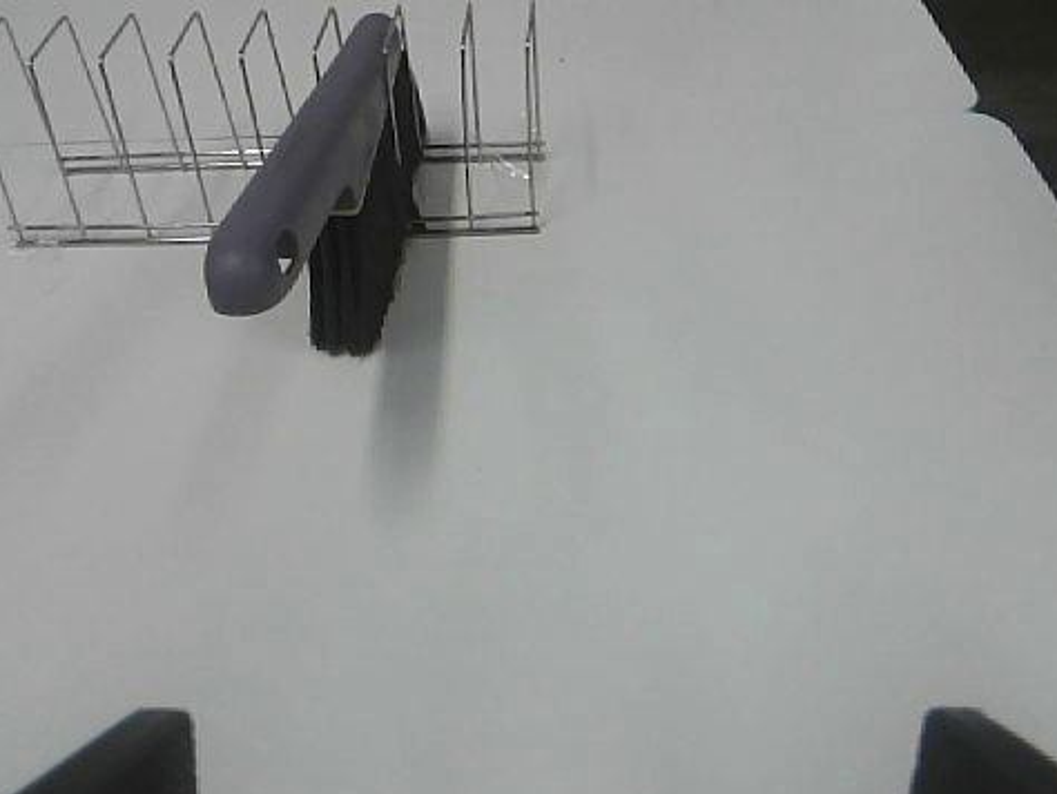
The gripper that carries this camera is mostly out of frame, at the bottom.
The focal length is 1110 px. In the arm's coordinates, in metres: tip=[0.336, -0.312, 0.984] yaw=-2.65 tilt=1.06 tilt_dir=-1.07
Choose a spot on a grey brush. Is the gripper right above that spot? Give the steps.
Grey brush: pixel (319, 181)
Where the gripper would land: below the image
Error right in the image ~ -0.090 m
Error up in the image ~ 0.334 m
Image right, in the arm's axes = (cos(yaw), sin(yaw)) = (cos(-2.65), sin(-2.65)) = (-0.882, -0.472)
Image up, in the arm's axes = (-sin(yaw), cos(yaw)) = (0.472, -0.882)
Move = error right * image right + error up * image up = -0.090 * (-0.882, -0.472) + 0.334 * (0.472, -0.882) = (0.237, -0.252) m
Goal = tip + move = (0.336, -0.312) + (0.237, -0.252) = (0.573, -0.564) m
Length of the move = sqrt(0.237**2 + (-0.252)**2) = 0.346 m
Lined up (within 0.02 m)? 0.346 >= 0.02, so no
